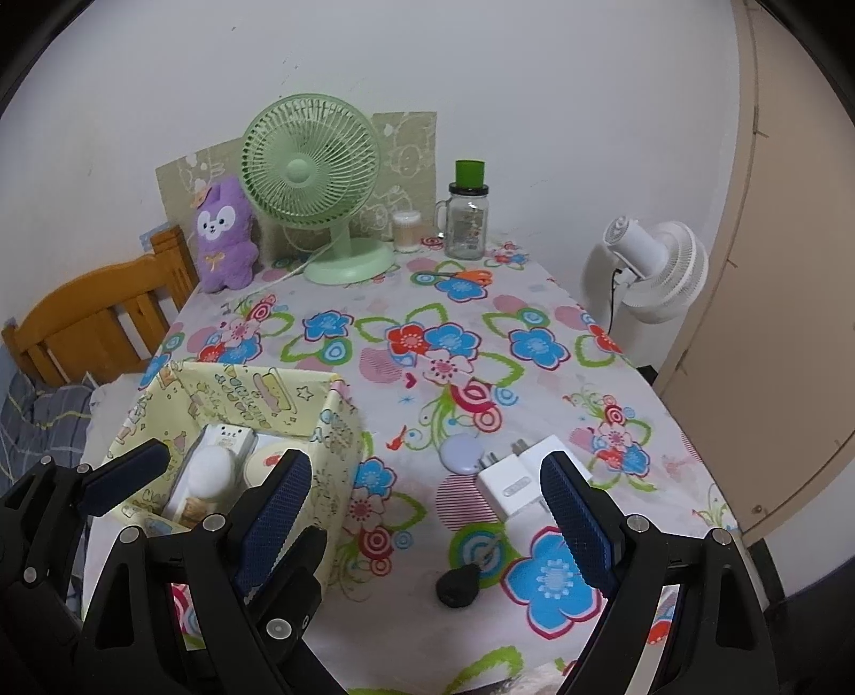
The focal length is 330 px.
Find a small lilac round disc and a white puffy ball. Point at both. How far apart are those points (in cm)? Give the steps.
Small lilac round disc: at (461, 452), depth ≈ 29.0 cm
White puffy ball: at (211, 469), depth ≈ 22.5 cm
Gap across the image ≈ 21.2 cm
Depth gap = 29.0 - 22.5 = 6.5 cm
Distance = √(gap across the image² + depth gap²) = √(21.2² + 6.5²) = 22.2 cm
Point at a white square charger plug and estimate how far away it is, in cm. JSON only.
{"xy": [512, 475], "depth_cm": 25.3}
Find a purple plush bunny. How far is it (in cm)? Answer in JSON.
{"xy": [225, 236], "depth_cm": 49.1}
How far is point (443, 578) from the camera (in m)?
0.211
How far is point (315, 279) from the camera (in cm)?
54.6
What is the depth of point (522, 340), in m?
0.416
